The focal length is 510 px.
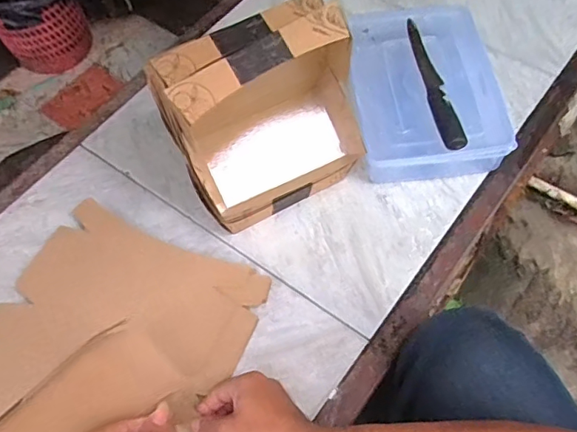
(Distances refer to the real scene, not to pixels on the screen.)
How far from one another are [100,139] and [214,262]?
10.70 inches

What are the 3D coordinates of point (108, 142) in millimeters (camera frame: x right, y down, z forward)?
(-258, -104, 752)

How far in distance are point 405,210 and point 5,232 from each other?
1.727 feet

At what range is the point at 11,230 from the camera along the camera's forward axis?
686 mm

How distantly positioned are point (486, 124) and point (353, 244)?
0.228m

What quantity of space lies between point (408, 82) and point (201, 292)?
39.3cm

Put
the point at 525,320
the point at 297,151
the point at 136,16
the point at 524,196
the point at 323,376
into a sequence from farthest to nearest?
the point at 136,16, the point at 524,196, the point at 525,320, the point at 297,151, the point at 323,376

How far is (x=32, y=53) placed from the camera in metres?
1.657

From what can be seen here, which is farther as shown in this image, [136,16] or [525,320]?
[136,16]

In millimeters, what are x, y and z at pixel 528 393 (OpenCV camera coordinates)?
(215, 159, 436)

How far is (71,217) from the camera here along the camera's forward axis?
26.72 inches

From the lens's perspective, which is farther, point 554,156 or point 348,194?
point 554,156

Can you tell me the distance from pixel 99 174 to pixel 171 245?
16.0cm

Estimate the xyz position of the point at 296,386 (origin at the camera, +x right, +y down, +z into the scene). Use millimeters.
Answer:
(9, 192, 553)

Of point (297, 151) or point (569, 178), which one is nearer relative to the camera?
point (297, 151)

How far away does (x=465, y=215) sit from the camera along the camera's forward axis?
0.650 metres

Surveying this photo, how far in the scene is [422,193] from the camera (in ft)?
2.193

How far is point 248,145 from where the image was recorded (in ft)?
2.077

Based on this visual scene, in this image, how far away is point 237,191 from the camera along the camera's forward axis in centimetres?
63.1

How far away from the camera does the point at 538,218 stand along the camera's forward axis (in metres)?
1.305

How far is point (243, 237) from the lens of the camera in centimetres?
65.3

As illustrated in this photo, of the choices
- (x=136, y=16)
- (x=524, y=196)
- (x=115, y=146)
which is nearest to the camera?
(x=115, y=146)

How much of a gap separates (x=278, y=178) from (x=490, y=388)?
342mm
